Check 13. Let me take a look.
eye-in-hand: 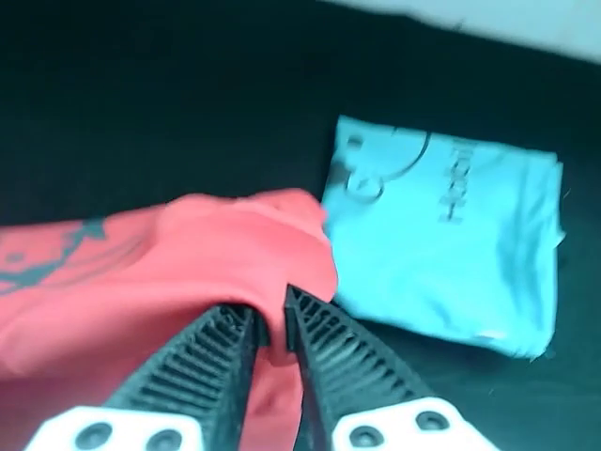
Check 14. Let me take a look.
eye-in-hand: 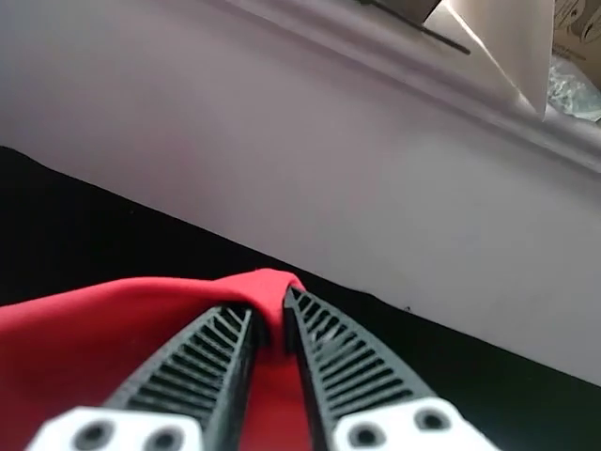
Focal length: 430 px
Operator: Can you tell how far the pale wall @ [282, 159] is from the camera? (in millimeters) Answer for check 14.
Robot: 404 mm
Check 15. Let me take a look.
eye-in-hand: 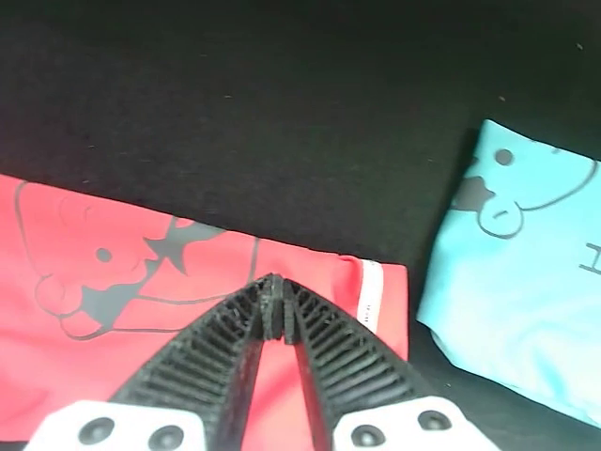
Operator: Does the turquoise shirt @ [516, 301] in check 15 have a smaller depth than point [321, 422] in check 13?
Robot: No
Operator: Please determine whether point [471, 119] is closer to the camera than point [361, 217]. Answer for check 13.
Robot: No
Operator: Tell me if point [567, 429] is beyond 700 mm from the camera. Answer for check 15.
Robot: No
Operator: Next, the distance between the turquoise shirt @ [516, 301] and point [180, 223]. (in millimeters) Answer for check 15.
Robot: 201 mm
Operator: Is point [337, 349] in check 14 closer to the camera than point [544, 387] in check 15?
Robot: Yes
